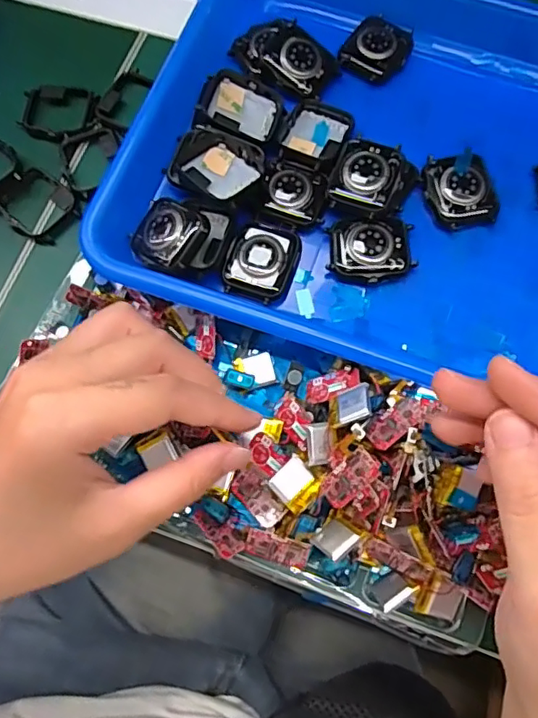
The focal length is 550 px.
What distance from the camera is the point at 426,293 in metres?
0.29

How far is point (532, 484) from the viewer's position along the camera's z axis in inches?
6.51

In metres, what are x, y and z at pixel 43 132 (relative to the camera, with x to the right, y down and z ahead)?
(-0.142, -0.143, 0.344)

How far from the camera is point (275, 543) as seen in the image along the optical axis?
0.847ft

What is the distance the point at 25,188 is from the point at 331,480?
250 mm

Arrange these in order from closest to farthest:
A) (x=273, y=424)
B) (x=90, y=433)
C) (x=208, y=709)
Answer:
(x=90, y=433) → (x=273, y=424) → (x=208, y=709)

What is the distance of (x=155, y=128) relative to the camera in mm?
305

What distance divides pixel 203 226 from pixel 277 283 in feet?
0.16

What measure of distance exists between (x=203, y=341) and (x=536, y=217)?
19.5 cm

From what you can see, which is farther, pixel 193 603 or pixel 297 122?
pixel 193 603

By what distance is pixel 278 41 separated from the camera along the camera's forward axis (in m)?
0.32

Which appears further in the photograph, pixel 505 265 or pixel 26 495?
pixel 505 265

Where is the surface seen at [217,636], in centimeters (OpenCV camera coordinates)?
(-3.6, 19.5, 40.0)

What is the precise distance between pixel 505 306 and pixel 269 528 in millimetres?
166

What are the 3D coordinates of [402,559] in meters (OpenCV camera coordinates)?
(0.059, 0.089, 0.248)

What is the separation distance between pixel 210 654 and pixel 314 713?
77 mm

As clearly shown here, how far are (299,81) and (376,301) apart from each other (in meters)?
0.14

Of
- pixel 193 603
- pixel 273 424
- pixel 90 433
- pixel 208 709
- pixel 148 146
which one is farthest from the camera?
pixel 193 603

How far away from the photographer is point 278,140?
30.8 cm

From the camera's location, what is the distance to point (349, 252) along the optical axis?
0.29 m

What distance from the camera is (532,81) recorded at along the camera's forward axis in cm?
33.4

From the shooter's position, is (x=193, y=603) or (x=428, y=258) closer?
(x=428, y=258)

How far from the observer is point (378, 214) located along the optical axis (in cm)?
29.1
